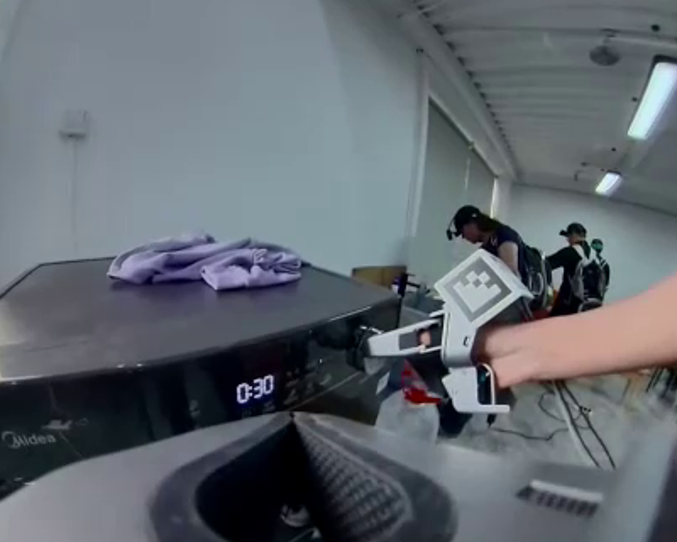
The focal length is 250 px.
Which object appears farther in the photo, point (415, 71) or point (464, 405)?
point (415, 71)

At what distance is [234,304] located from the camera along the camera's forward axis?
28.5 centimetres

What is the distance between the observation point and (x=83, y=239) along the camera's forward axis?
53.4 centimetres

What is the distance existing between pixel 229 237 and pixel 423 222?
184.9cm

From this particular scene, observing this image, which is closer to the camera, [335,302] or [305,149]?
[335,302]

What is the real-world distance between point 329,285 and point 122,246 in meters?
0.689

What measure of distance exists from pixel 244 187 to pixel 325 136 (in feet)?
1.621

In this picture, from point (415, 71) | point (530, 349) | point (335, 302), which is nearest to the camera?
point (530, 349)

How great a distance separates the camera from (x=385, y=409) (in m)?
0.812

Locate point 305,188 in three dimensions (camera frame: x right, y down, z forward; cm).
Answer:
(-14.2, -37.2, 112.3)

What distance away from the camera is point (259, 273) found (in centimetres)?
37.0

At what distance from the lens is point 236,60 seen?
757 millimetres

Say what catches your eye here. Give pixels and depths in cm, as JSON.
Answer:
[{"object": "panel display", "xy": [254, 392], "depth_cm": 21.2}]

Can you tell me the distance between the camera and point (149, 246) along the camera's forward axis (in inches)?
14.46

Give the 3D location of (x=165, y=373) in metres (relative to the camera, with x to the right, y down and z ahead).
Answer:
(-0.126, 0.075, 0.152)

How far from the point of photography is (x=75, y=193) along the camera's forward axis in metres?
0.494

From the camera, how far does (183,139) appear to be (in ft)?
2.315

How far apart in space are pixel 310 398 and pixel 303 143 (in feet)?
3.515
